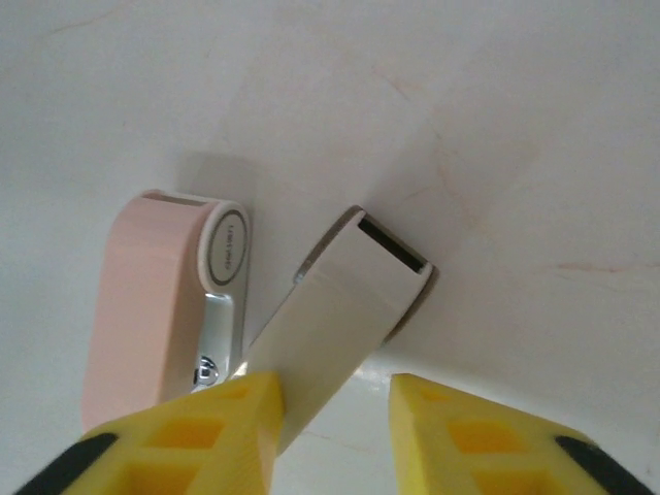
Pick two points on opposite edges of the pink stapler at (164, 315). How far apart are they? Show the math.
Real size ≈ 4.2 cm
Edge pixels: (97, 306), (242, 326)
Apparent size = √((242 − 97)² + (326 − 306)²) = 146 px
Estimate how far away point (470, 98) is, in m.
0.102
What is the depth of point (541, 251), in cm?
10.3
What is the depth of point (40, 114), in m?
0.136
